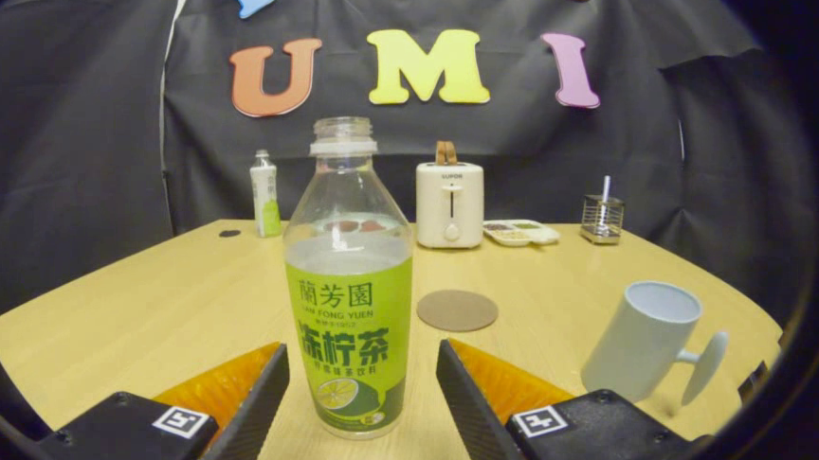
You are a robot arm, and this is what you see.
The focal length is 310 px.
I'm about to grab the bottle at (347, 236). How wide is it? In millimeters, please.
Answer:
around 51 millimeters
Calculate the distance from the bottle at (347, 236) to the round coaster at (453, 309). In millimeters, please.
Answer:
around 246 millimeters
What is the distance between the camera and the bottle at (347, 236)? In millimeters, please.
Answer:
around 115 millimeters
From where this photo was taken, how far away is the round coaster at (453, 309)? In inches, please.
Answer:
around 12.4 inches
